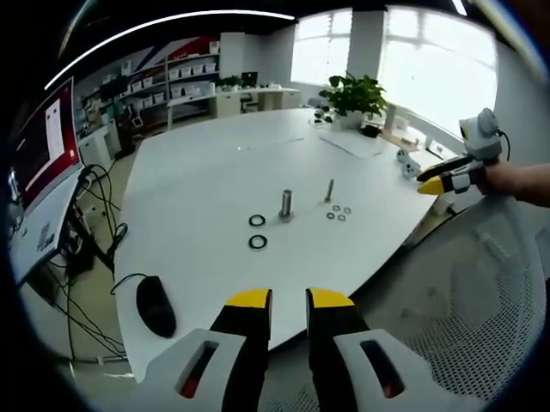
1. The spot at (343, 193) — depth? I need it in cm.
Depth: 46.5 cm.
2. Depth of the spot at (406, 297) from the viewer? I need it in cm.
About 24.4 cm.
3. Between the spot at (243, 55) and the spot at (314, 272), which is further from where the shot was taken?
The spot at (243, 55), I'd say.
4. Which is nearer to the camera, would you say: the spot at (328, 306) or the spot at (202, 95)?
The closer one is the spot at (328, 306).
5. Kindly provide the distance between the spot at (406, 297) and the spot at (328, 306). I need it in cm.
Close to 27.2 cm.
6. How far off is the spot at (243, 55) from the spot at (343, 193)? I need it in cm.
~560.1 cm
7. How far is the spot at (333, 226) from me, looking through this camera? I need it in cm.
The spot at (333, 226) sits about 37.7 cm away.
